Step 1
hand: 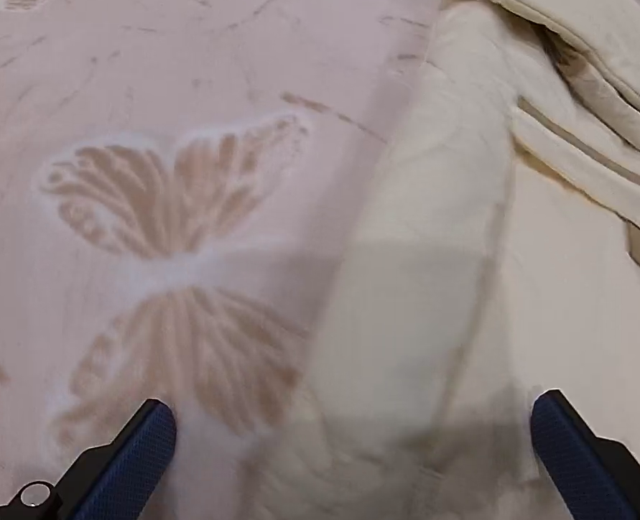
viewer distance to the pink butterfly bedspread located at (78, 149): 140 mm
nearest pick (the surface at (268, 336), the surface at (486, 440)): the surface at (486, 440)
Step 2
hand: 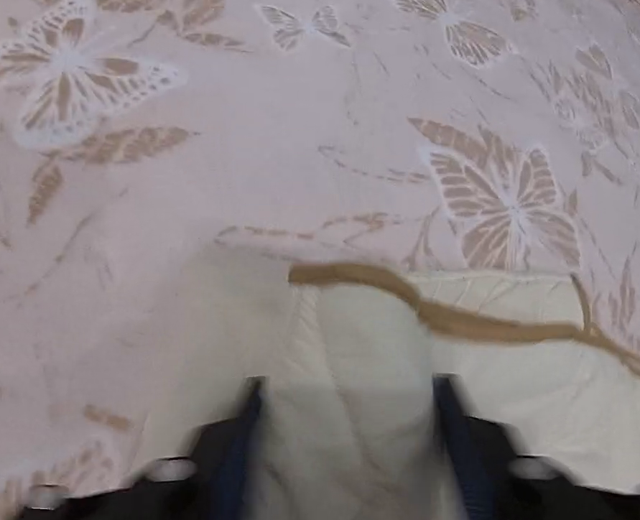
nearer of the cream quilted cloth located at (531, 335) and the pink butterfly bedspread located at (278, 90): the cream quilted cloth
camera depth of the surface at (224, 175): 200 mm
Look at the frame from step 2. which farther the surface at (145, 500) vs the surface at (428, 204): the surface at (428, 204)
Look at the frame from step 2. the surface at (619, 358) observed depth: 231 mm
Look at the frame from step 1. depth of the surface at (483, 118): 157 mm
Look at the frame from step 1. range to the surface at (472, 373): 113 mm
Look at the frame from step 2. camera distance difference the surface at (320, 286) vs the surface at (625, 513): 127 mm
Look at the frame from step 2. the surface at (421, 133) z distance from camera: 260 mm
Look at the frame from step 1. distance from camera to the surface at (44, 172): 132 mm
